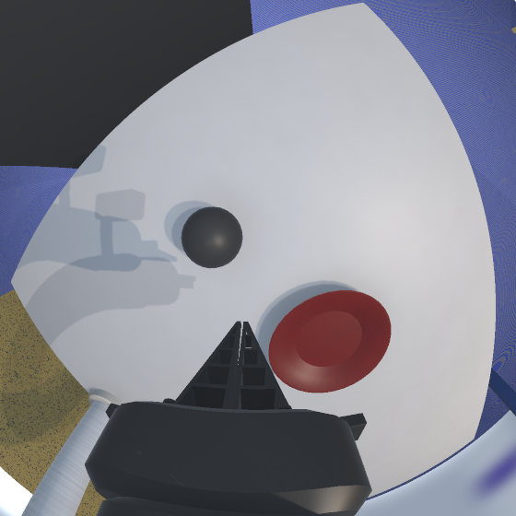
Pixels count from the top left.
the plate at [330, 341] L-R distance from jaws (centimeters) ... right 9.8
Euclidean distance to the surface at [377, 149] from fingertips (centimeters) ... 21.8
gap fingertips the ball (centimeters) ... 7.3
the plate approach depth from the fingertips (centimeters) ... 9.6
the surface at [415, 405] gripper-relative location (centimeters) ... right 30.9, down 27.0, forward 9.3
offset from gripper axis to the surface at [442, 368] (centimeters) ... right 33.3, down 17.8
